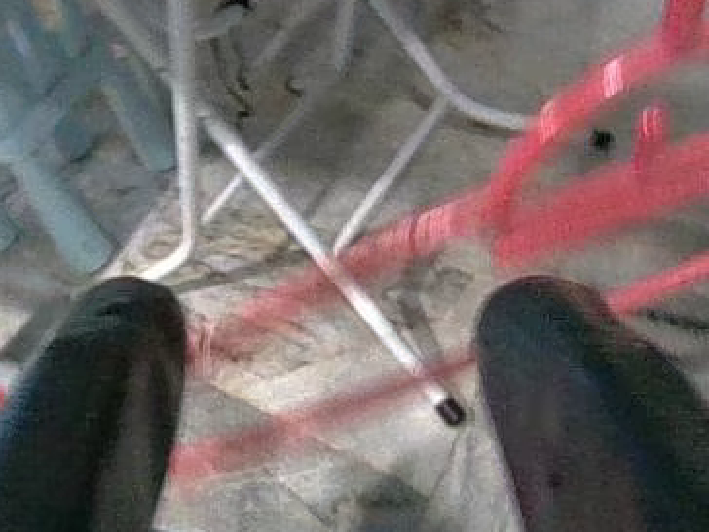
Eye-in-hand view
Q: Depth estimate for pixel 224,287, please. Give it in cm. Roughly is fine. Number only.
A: 125
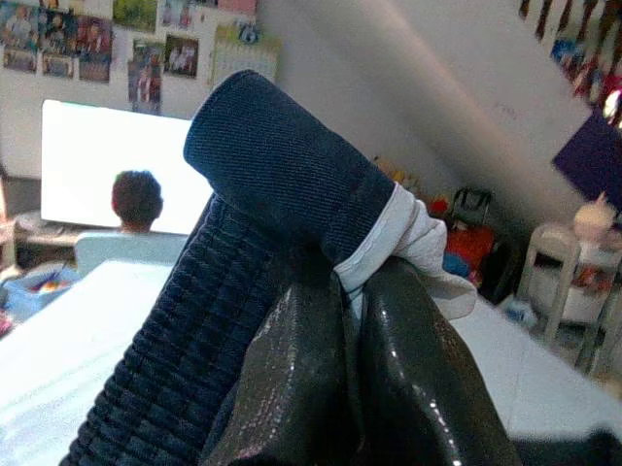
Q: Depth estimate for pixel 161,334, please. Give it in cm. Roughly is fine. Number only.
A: 10
